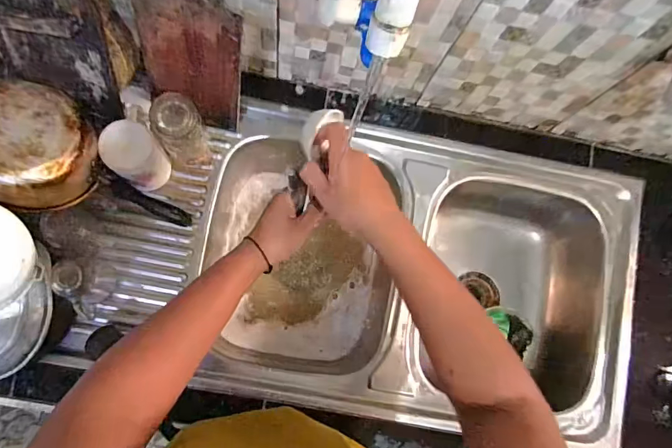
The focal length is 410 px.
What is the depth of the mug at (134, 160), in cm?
64.7
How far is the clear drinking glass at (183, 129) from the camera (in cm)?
64.1
